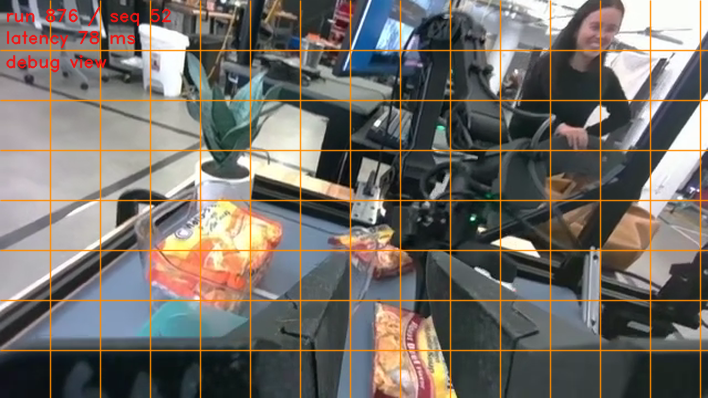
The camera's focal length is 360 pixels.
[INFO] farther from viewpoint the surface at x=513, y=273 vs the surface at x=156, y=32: The surface at x=156, y=32.
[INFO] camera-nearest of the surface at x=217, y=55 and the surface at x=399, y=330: The surface at x=399, y=330.
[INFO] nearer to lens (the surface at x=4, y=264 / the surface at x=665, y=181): The surface at x=4, y=264.
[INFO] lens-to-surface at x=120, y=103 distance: 3.11 metres.
